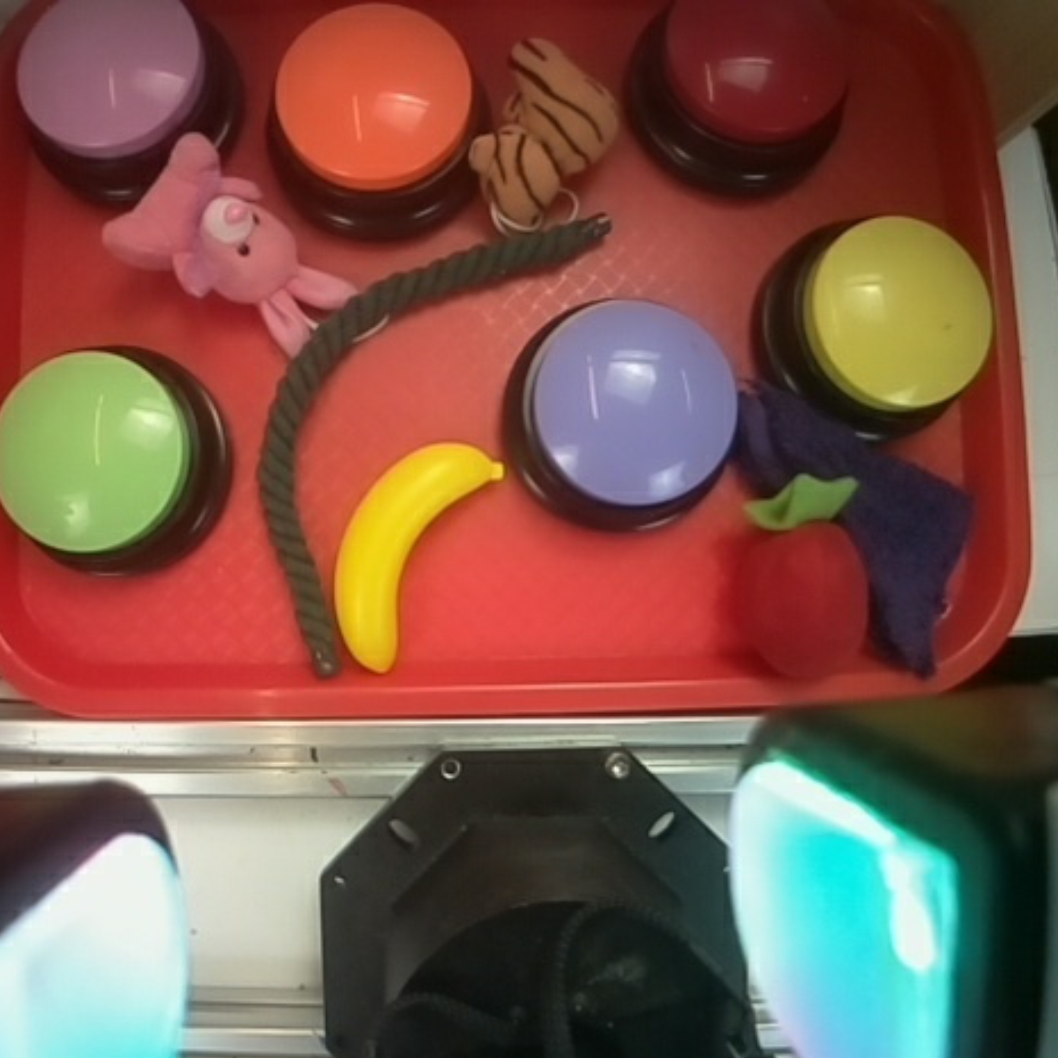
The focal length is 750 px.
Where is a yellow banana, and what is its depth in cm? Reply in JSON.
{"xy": [390, 549], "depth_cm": 26.8}
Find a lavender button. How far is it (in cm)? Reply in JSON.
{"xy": [629, 403], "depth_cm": 25.9}
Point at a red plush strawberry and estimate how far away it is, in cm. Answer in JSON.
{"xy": [802, 599], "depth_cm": 25.5}
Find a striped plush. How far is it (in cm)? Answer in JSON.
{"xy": [547, 126], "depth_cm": 26.4}
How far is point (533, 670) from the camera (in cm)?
28.6
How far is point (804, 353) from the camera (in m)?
0.271
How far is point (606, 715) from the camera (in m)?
0.284
